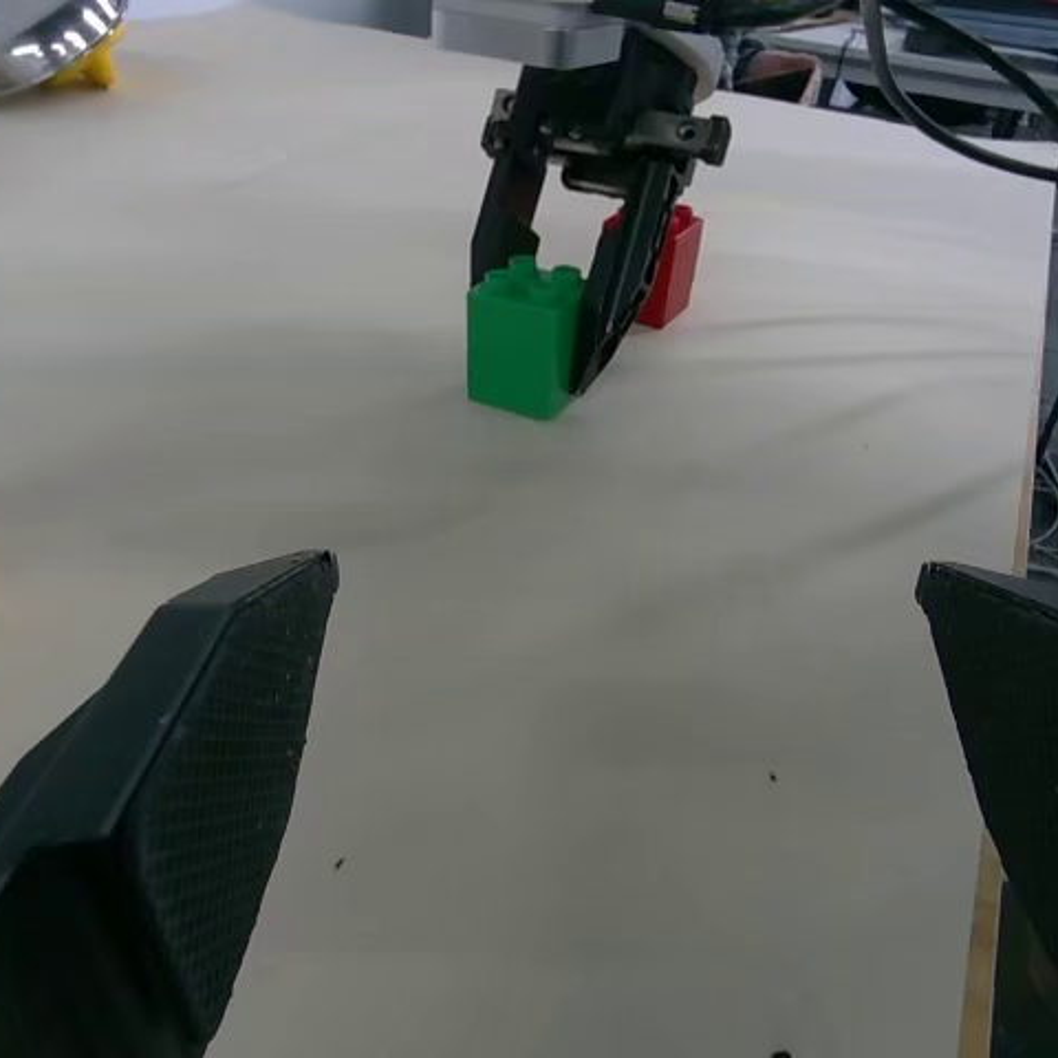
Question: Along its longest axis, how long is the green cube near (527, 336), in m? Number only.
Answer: 0.050

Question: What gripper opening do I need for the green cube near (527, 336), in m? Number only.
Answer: 0.034

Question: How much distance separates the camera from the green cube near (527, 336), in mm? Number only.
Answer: 269

